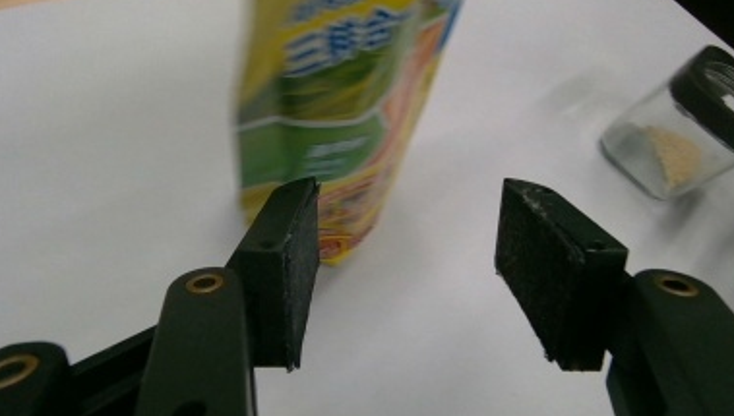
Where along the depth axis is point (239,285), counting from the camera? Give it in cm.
Roughly 7.1 centimetres from the viewpoint.
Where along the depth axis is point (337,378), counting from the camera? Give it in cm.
Roughly 19.8 centimetres from the viewpoint.
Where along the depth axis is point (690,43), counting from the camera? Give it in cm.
Roughly 47.0 centimetres from the viewpoint.
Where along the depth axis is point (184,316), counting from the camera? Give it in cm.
Roughly 6.4 centimetres from the viewpoint.
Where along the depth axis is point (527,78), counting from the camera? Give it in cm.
Roughly 35.2 centimetres from the viewpoint.
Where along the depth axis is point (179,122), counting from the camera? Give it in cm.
Roughly 23.5 centimetres from the viewpoint.
